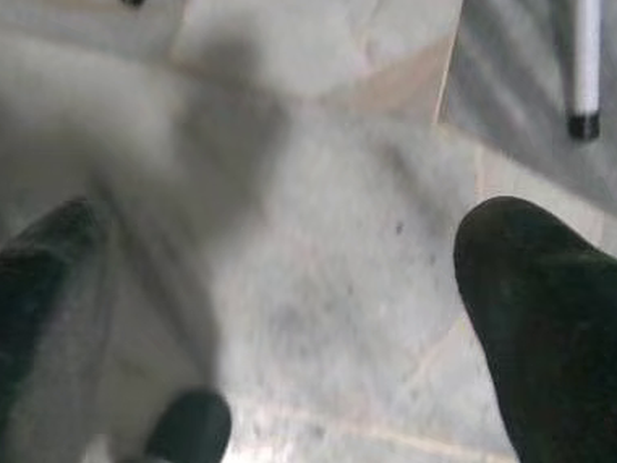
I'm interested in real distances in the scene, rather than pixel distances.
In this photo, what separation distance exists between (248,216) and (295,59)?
0.175 metres

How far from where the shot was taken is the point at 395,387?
651 mm

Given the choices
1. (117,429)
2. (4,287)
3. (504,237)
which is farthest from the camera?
(117,429)

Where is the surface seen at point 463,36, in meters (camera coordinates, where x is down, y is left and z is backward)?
(-0.209, -0.165, -0.713)

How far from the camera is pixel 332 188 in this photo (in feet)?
2.209

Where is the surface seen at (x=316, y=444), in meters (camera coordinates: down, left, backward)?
(0.202, -0.006, -0.640)

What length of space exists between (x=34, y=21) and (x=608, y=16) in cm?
62.0

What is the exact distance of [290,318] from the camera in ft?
2.138

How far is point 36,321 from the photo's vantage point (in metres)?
0.061

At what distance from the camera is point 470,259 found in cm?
10.6

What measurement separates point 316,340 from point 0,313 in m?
0.599

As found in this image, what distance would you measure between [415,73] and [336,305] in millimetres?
257

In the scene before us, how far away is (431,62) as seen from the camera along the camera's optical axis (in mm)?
704

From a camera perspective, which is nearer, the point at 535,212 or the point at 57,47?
the point at 535,212

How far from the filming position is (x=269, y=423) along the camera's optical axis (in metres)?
0.637

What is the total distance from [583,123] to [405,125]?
180 mm

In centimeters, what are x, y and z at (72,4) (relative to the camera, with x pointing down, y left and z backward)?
(-24.3, 25.3, -67.0)

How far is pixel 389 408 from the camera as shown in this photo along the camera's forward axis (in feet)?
2.124

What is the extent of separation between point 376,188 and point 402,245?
63 mm

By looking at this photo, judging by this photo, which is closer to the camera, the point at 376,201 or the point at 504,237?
the point at 504,237

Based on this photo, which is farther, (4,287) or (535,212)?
(535,212)

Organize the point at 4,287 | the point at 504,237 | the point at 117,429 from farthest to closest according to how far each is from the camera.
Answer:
the point at 117,429
the point at 504,237
the point at 4,287

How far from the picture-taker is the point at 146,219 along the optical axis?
64.9 centimetres
